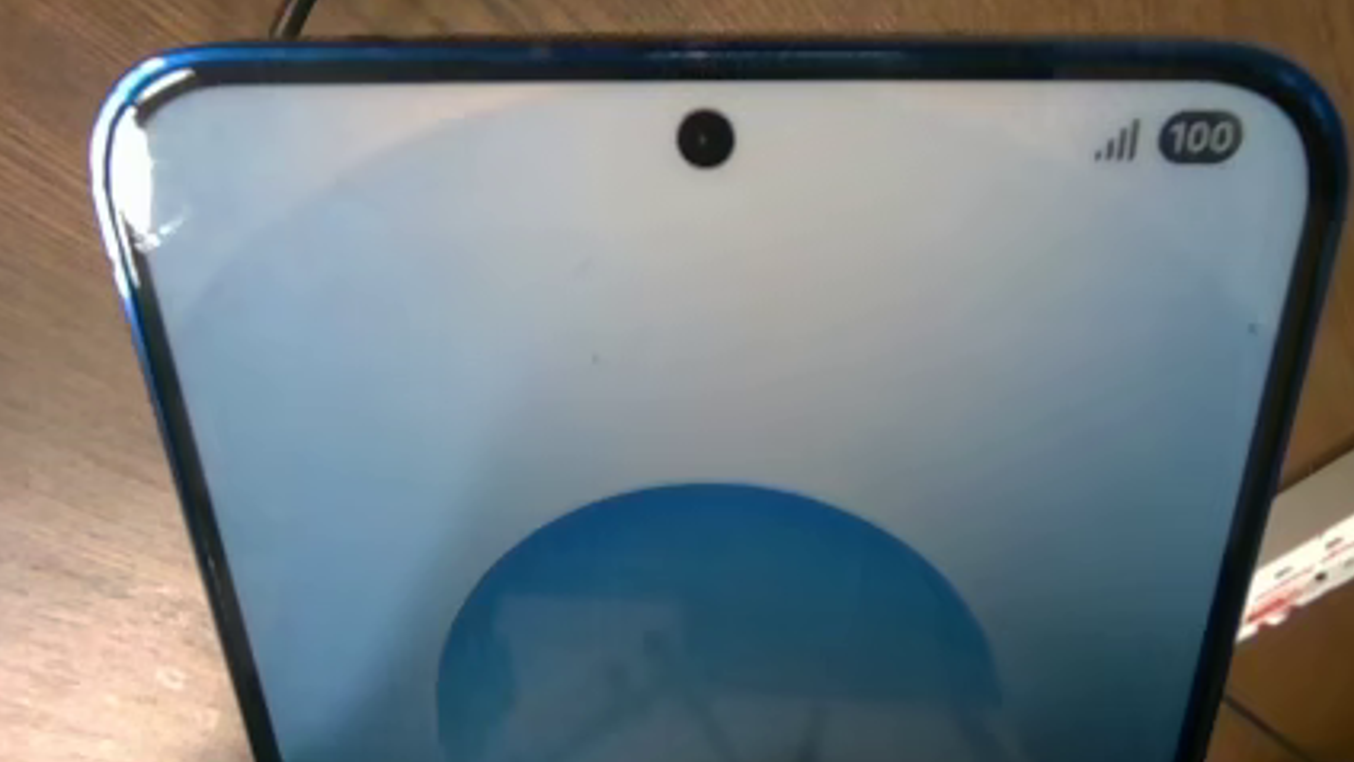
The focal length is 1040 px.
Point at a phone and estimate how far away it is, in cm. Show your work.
Location: (721, 366)
Opposite edges: (200, 553), (1253, 553)
Apparent size = 1253 - 200 = 1053 px
True size: about 7.4 cm
Distance = focal length * true size / apparent size = 1040 * 7.4 / 1053 = 7.3 cm
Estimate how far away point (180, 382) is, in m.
0.069
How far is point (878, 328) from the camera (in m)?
0.066
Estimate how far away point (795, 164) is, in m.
0.062
